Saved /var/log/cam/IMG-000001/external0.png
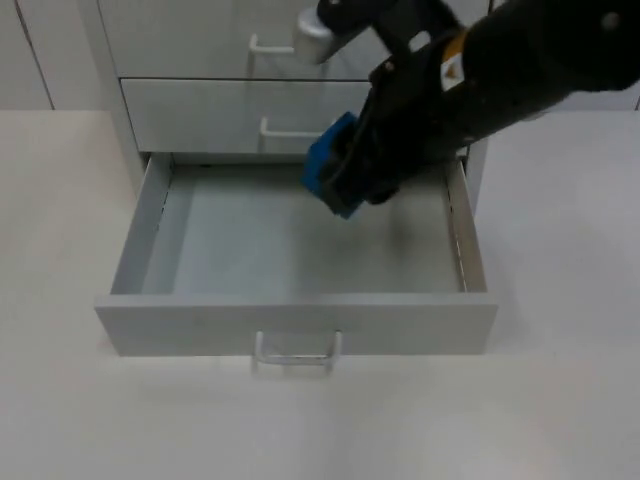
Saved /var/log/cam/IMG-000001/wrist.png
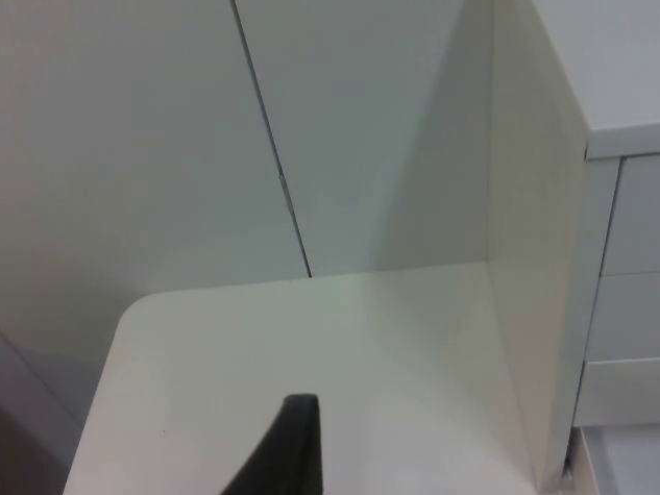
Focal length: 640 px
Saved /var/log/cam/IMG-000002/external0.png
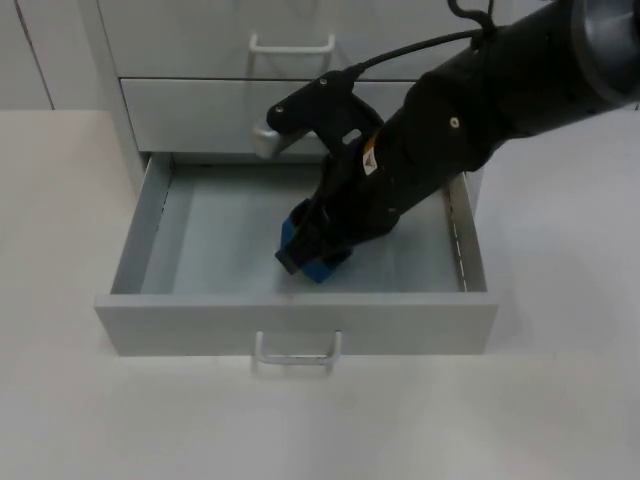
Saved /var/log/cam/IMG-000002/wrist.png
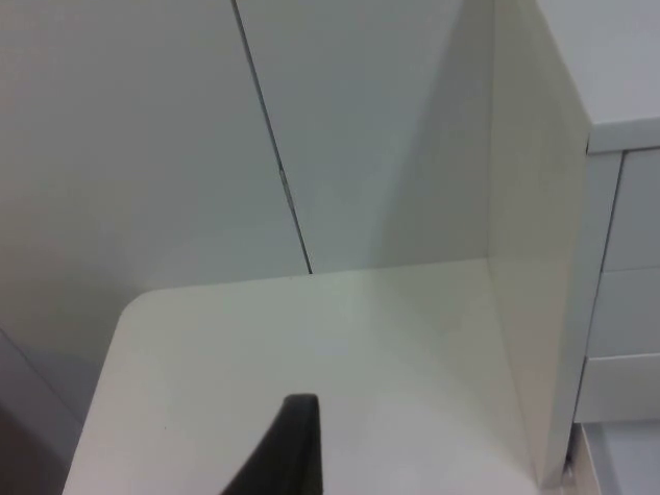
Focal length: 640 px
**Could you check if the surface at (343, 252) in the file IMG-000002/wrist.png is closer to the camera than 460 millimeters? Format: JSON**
{"answer": false}

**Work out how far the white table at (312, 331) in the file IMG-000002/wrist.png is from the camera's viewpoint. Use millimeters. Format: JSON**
{"answer_mm": 674}

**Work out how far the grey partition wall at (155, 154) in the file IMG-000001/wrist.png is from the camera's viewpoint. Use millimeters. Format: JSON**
{"answer_mm": 614}

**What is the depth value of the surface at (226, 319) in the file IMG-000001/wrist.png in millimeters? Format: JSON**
{"answer_mm": 713}

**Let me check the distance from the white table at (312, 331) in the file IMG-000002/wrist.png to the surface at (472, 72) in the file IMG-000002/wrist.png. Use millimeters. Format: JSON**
{"answer_mm": 303}

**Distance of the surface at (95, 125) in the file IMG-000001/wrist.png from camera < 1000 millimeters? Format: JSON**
{"answer": true}

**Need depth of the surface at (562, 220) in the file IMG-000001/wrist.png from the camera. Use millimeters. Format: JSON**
{"answer_mm": 331}

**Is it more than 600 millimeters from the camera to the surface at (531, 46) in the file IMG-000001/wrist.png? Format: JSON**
{"answer": false}

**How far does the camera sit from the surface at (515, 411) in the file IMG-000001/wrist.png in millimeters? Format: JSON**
{"answer_mm": 570}

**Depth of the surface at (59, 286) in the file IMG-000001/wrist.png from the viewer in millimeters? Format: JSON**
{"answer_mm": 755}

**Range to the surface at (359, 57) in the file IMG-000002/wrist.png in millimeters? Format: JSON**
{"answer_mm": 537}

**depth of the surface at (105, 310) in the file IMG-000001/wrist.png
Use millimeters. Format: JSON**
{"answer_mm": 785}

